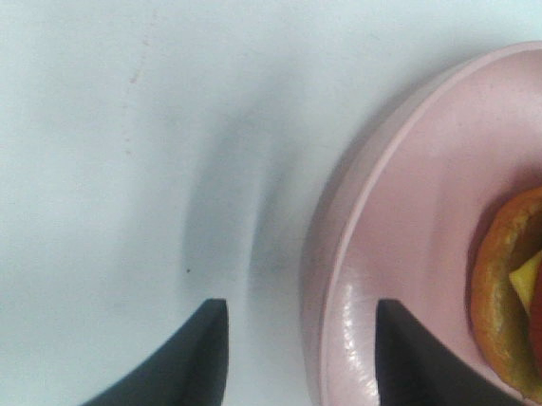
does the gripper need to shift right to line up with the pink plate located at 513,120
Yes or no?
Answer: Yes.
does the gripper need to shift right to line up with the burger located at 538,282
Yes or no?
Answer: Yes.
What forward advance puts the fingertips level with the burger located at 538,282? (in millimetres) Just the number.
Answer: 55
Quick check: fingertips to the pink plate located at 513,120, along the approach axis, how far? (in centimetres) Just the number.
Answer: 11.1
